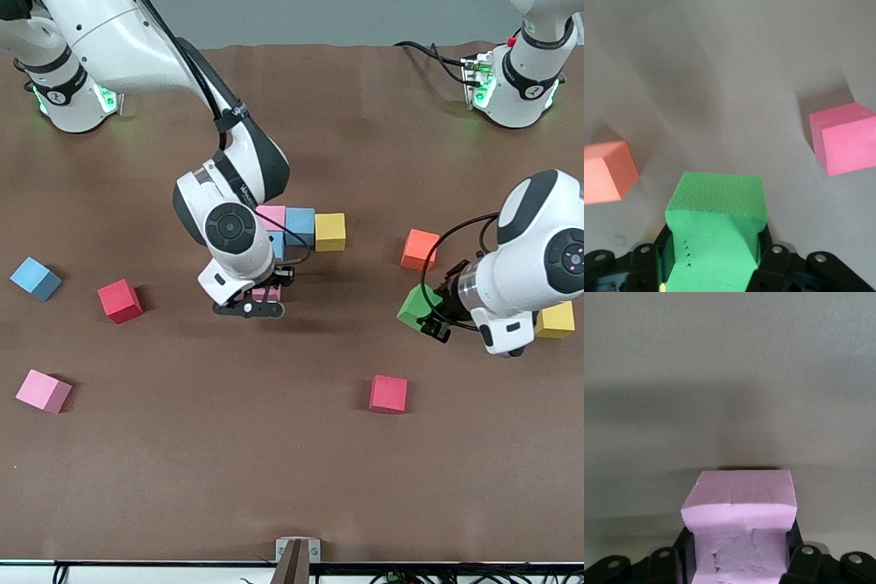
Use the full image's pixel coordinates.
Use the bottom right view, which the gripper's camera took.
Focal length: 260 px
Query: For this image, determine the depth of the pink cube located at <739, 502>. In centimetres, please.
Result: 13.3 centimetres.
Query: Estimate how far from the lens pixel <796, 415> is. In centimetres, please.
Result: 18.5 centimetres.
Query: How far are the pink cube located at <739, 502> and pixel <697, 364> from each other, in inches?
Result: 4.0 inches.
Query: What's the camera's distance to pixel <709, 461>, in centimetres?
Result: 20.4 centimetres.
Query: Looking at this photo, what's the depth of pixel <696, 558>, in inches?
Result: 5.5 inches.
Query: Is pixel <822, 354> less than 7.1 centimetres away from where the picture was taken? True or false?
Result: False.
